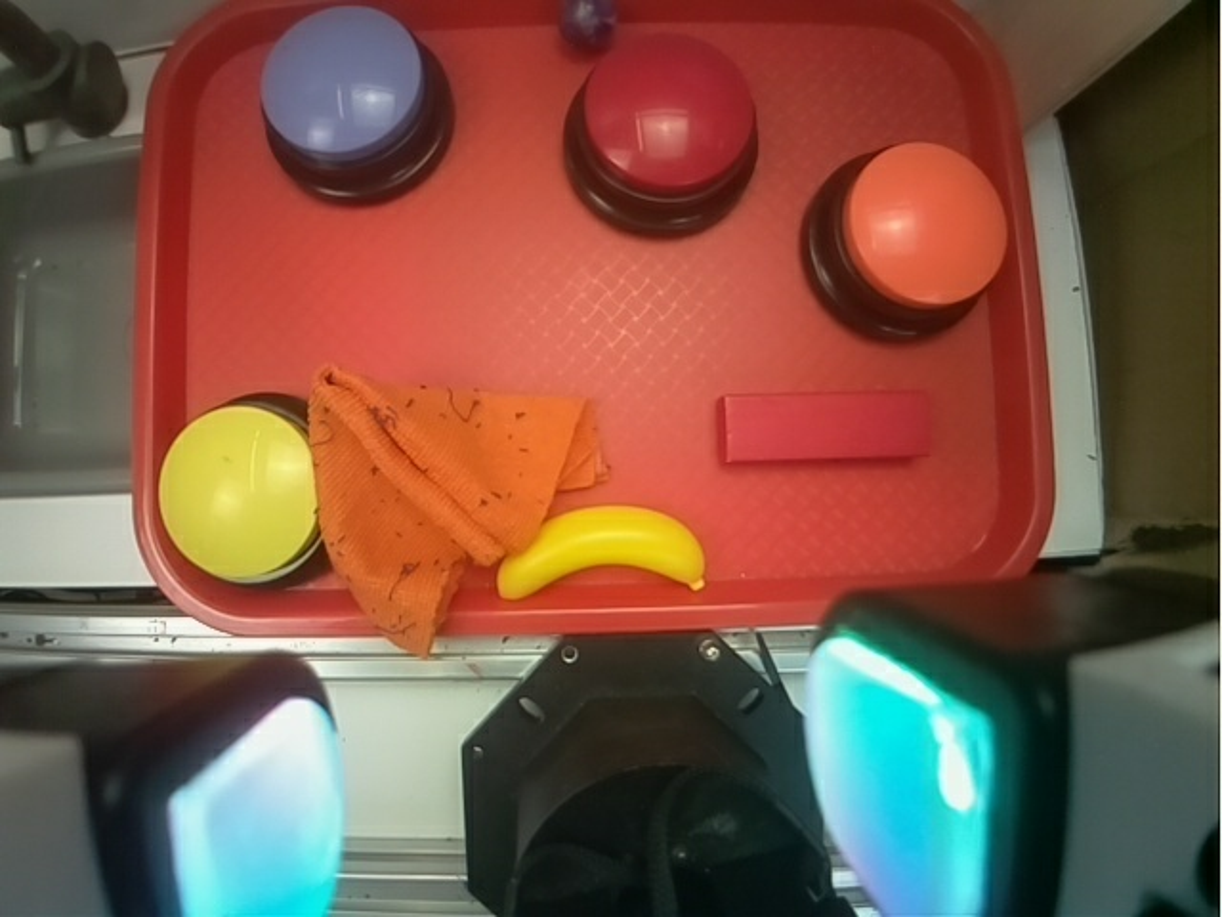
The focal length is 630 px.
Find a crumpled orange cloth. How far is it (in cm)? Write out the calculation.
Position in the image: (442, 478)
Opposite edges: (429, 650), (463, 392)
Span in pixels = sqrt((463 - 429)^2 + (650 - 392)^2) = 260 px
Physical span: about 10.8 cm
Depth = focal length * physical span / span in pixels = 630 * 10.8 / 260 = 26.2 cm
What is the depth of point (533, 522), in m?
0.26
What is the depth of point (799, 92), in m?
0.30
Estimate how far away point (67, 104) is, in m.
0.27
